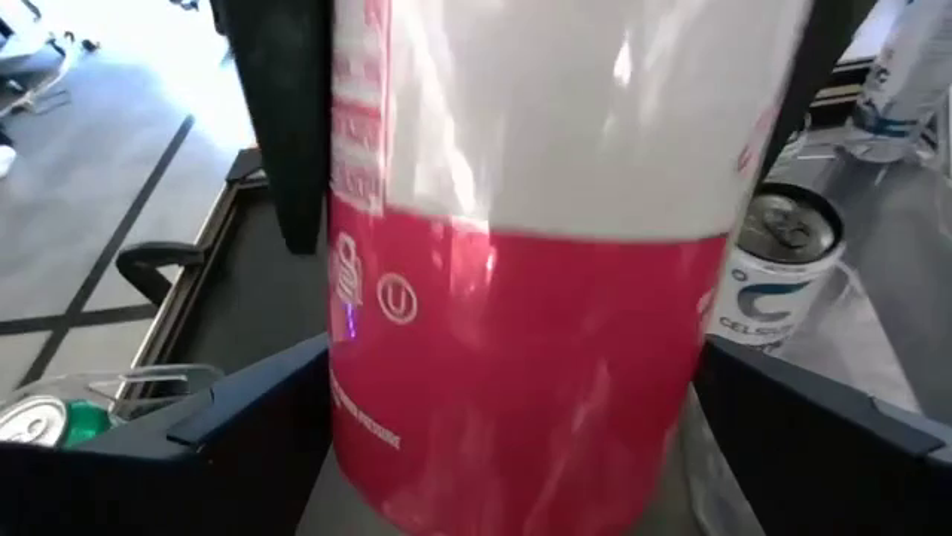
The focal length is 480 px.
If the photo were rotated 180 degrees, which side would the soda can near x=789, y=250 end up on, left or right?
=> left
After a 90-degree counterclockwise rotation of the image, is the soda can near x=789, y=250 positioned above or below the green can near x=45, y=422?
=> above
